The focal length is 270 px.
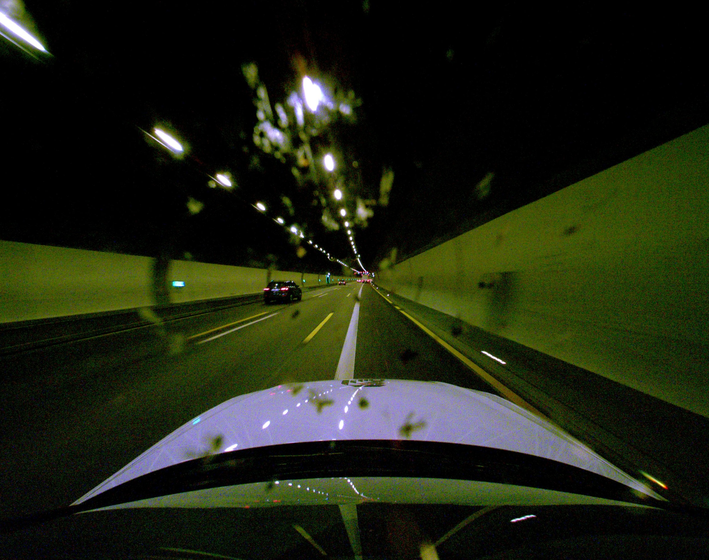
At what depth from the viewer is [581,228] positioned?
4.43 m

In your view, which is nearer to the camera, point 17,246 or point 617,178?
point 617,178

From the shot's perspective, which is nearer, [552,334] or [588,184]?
[588,184]

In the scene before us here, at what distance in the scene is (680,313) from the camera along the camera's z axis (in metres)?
3.06

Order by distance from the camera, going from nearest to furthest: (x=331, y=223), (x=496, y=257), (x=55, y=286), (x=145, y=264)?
(x=496, y=257)
(x=55, y=286)
(x=145, y=264)
(x=331, y=223)

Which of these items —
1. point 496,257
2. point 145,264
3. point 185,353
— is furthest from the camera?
point 145,264

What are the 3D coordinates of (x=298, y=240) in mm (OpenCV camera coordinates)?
(-8622, -5244, 37404)

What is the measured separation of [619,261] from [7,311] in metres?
17.7

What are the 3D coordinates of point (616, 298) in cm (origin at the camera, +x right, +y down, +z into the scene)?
(371, 29, 383)

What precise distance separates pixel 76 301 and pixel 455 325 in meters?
16.3

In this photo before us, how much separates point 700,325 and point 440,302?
29.9 ft

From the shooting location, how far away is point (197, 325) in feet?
31.3

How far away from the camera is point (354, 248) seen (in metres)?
53.3

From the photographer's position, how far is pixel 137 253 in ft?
49.7

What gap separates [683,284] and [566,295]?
5.64ft

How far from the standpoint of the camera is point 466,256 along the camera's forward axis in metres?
9.31

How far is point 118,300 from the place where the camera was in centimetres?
1408

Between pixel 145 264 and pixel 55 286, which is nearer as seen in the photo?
pixel 55 286

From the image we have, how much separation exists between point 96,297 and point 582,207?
18815mm

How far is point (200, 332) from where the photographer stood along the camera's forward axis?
26.4 ft

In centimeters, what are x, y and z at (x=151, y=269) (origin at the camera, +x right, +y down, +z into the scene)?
(-1290, -57, 1646)

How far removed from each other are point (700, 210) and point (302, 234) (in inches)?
1352

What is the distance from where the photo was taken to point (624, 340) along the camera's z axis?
3.61m
